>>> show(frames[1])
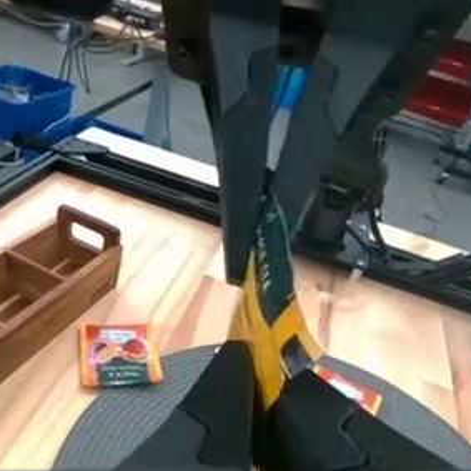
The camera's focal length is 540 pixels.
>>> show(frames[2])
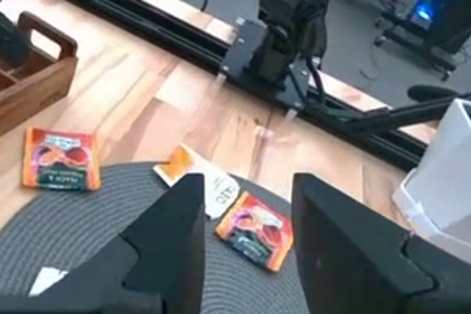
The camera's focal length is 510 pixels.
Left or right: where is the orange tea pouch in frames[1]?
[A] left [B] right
A

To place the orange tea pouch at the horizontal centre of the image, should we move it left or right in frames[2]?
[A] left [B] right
B

